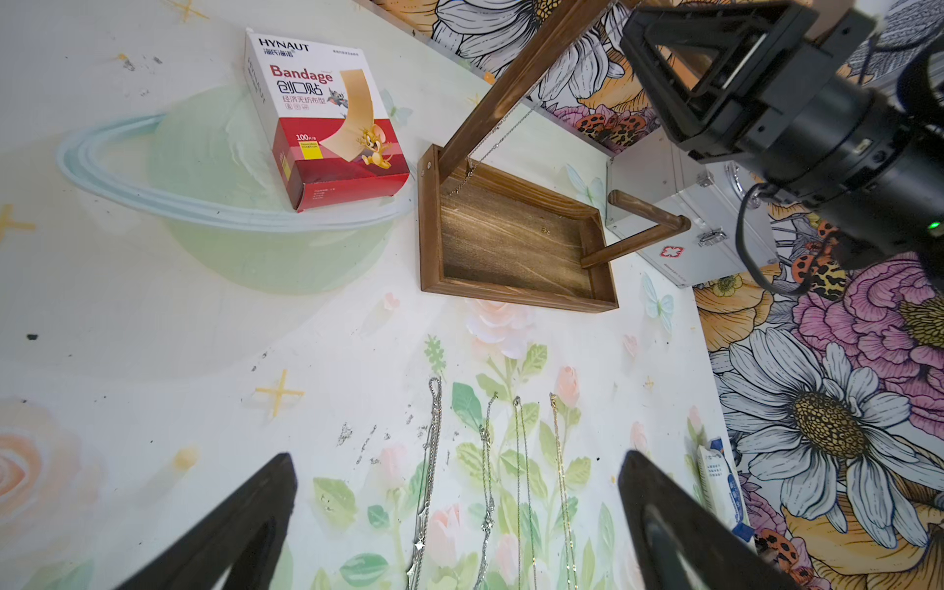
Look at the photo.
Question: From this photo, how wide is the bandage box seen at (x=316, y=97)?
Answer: Approx. 11.1 cm.

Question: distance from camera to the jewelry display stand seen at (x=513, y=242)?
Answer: Approx. 44.3 cm.

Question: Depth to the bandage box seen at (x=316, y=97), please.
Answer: Approx. 29.1 cm.

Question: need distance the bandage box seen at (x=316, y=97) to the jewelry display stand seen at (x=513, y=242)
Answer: Approx. 26.8 cm.

